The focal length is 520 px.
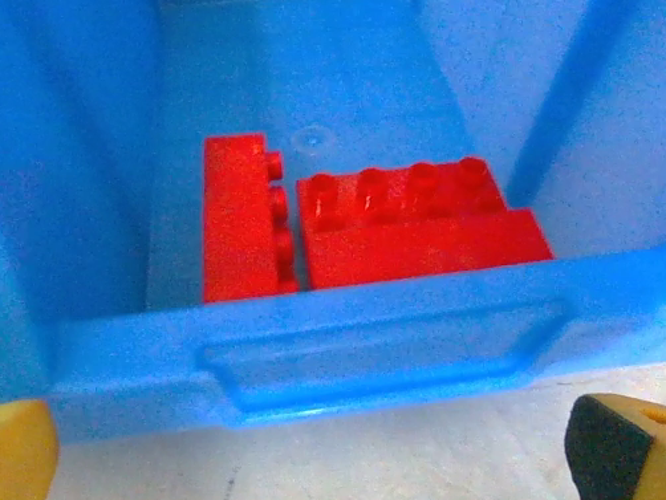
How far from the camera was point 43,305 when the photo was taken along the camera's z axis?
0.319 ft

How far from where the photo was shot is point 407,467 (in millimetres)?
141

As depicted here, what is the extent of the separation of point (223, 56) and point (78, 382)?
0.609 ft

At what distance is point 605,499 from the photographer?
0.088 m

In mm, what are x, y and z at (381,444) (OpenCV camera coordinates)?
(13, 53, 144)

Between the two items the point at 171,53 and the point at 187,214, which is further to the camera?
the point at 171,53

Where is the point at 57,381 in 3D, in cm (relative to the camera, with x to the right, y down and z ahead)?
(-5.2, 2.5, 9.6)

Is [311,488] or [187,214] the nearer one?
[311,488]

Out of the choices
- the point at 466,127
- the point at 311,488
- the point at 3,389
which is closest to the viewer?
the point at 3,389

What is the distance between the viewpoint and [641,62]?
0.122m

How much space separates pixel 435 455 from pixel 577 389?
4.7cm

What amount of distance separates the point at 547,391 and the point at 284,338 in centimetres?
9.0

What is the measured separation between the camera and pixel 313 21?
257 millimetres

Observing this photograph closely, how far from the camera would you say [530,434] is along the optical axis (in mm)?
146

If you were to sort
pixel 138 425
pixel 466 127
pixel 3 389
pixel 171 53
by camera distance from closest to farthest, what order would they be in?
pixel 3 389 → pixel 138 425 → pixel 466 127 → pixel 171 53

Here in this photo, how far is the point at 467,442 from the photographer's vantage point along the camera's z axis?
145 millimetres

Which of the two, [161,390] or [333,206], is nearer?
[161,390]

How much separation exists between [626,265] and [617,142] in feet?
0.123

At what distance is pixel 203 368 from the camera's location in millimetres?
99

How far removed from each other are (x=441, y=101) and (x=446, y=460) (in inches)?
5.81

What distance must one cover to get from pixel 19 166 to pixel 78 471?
3.42 inches

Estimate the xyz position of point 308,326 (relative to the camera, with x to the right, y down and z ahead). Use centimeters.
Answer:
(-0.5, 1.5, 10.1)

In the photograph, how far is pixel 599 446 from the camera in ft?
0.291
